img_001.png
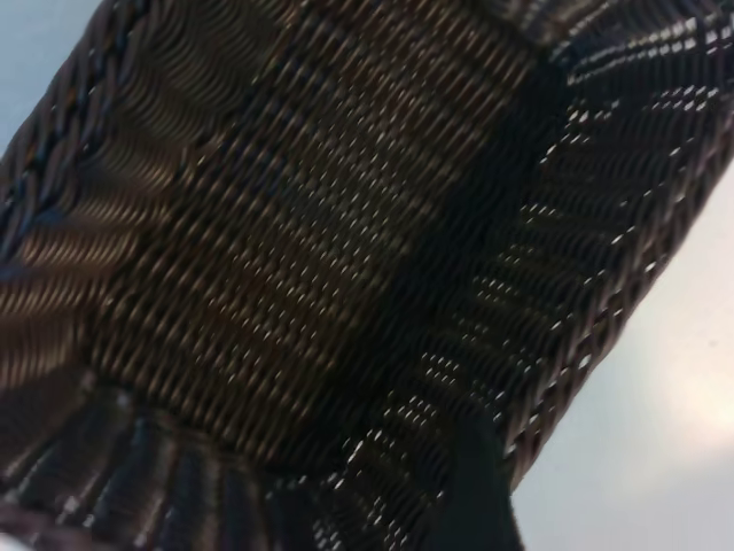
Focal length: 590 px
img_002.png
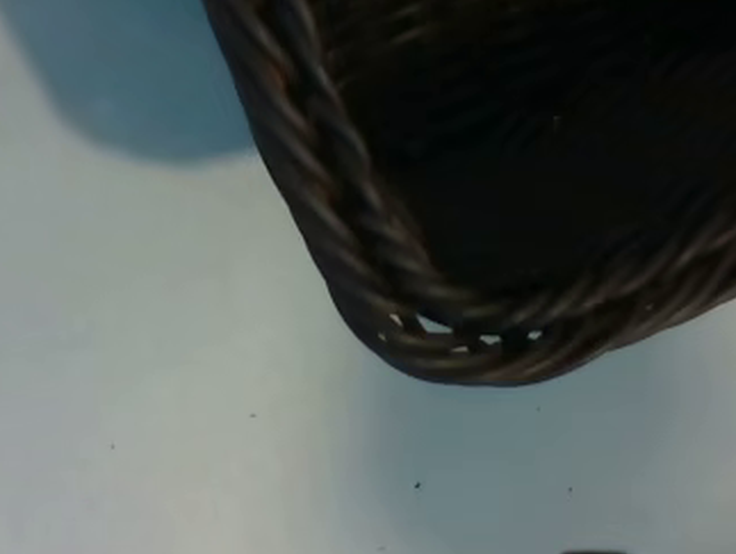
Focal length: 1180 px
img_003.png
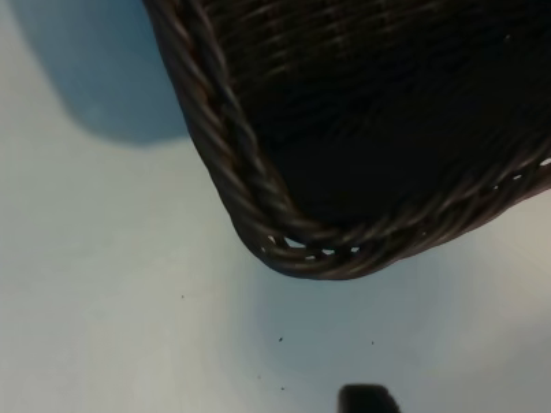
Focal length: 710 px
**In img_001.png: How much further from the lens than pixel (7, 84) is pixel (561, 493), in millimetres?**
156 mm.

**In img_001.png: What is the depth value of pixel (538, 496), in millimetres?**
429 mm.

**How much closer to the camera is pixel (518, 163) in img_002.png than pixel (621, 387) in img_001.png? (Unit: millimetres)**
103 mm.

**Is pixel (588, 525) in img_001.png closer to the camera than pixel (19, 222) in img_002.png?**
No.

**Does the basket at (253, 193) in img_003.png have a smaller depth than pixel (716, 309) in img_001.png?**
Yes.

